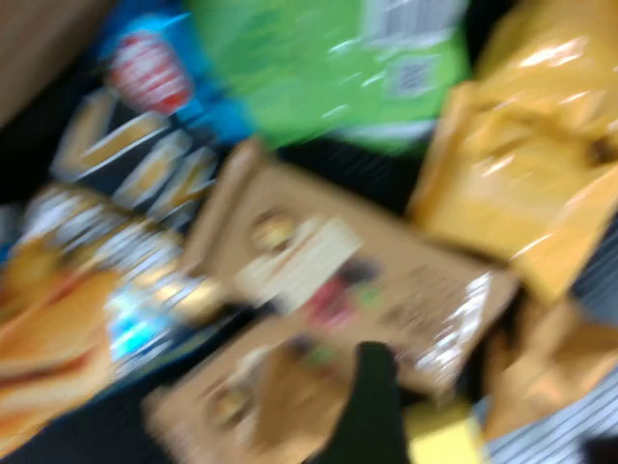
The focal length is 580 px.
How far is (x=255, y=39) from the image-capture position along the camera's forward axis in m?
0.214

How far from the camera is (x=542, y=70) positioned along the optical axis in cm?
20.7

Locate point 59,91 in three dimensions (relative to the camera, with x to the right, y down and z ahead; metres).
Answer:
(-0.104, -0.063, 0.250)

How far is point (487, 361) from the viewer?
260 mm

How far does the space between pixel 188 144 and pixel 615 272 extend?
188mm

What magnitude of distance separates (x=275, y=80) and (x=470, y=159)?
3.04 inches

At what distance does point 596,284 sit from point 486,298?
60 mm

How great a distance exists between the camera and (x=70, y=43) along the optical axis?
22.6cm

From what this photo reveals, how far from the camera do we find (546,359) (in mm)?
239

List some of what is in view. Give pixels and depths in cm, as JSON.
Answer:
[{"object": "blue-and-black chip bag", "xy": [145, 155], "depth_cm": 24.0}]

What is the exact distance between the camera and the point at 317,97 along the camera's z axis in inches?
8.67

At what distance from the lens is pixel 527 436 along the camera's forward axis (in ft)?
0.875

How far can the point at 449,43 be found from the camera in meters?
0.208

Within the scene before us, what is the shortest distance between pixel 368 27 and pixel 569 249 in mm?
110

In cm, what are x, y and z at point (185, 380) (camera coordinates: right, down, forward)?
(-5.4, 6.3, 26.2)
